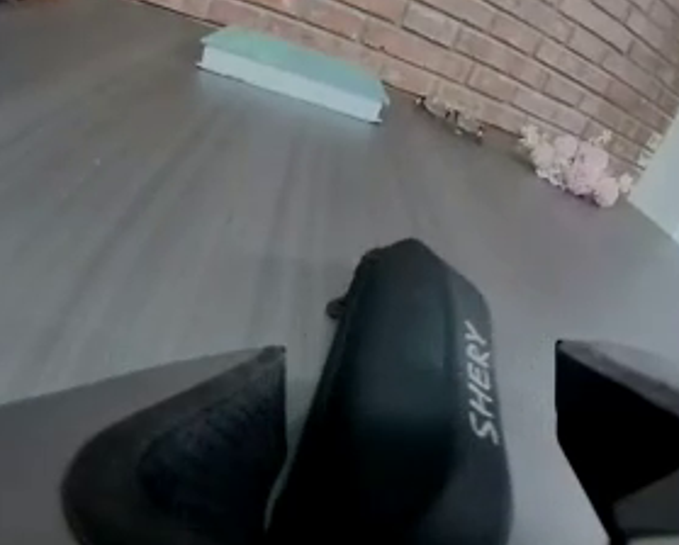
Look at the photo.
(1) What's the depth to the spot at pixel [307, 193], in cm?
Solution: about 28.7 cm
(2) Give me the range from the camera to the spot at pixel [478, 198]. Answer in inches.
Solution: about 15.1 in
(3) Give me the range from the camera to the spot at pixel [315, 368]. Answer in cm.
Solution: about 18.1 cm
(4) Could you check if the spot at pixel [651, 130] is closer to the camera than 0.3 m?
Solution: no
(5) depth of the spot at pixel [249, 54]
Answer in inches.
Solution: about 16.4 in
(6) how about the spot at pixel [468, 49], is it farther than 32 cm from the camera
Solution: yes
